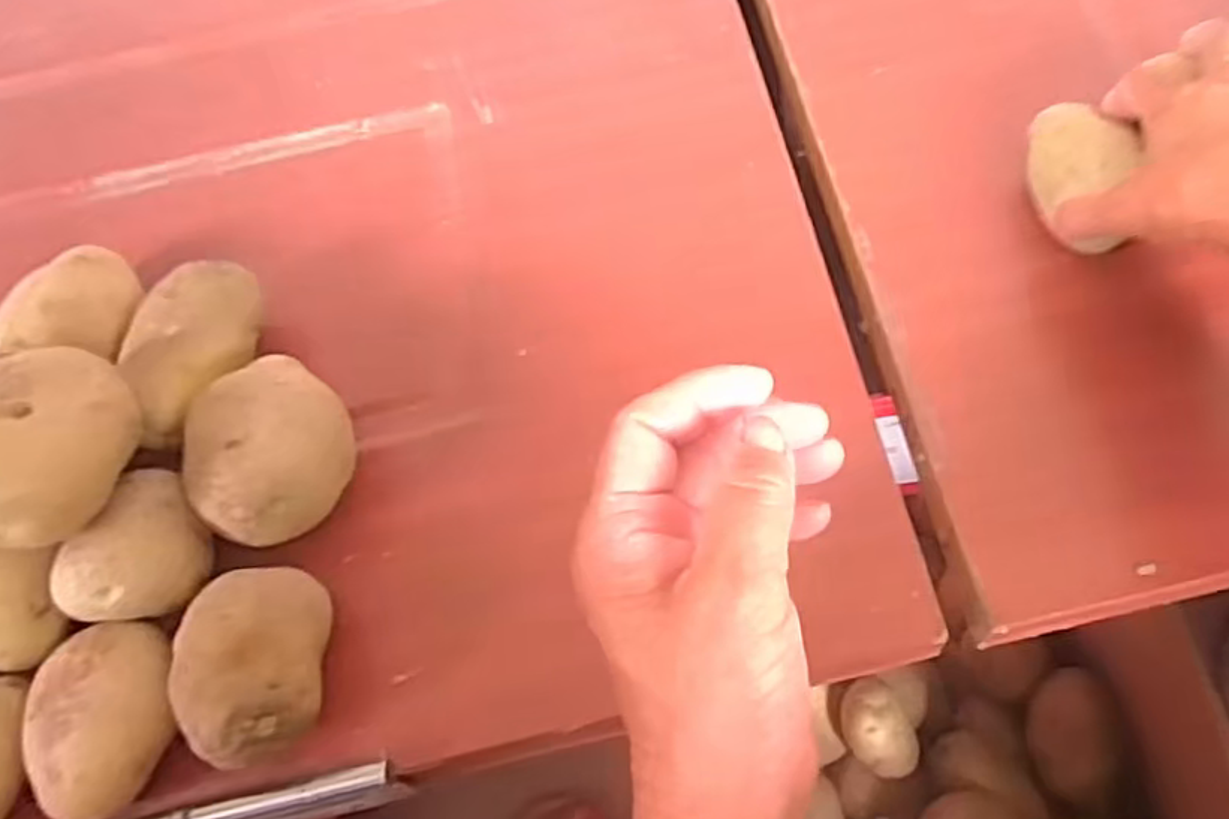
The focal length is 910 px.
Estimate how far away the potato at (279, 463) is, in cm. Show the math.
Edges: (268, 354), (268, 547)
Actual span ~ 8.1 cm
Span in the image = 547 - 354 = 193 px
Depth = focal length * actual span / span in the image = 910 * 8.1 / 193 = 38.2 cm
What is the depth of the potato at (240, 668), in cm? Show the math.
Edges: (246, 568), (246, 768)
Actual span ~ 7.6 cm
Span in the image = 768 - 568 = 200 px
Depth = focal length * actual span / span in the image = 910 * 7.6 / 200 = 34.6 cm
